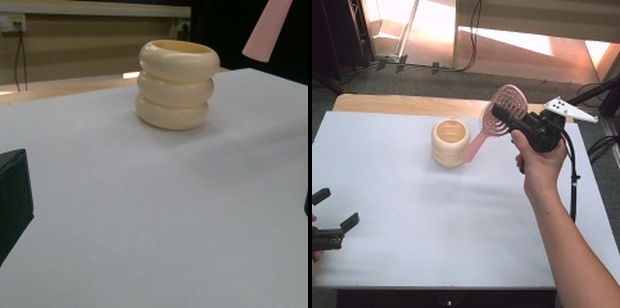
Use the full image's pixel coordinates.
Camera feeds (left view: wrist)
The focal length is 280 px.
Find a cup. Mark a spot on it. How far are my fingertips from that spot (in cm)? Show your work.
Where the fingertips would meet: pixel (163, 158), depth ≈ 11.2 cm
Cup: pixel (177, 84), depth ≈ 34.0 cm
Forward = object depth − fingertip depth = 34.0 − 11.2 = 22.8 cm
Right of the fingertips ≈ 3.8 cm
Down from the fingertips ≈ -8.8 cm
Distance = √(forward² + right² + down²) = √(22.8² + 3.8² + (-8.8)²) = 24.7 cm
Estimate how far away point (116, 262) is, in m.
0.189
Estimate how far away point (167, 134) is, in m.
0.363
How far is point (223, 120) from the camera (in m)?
0.422
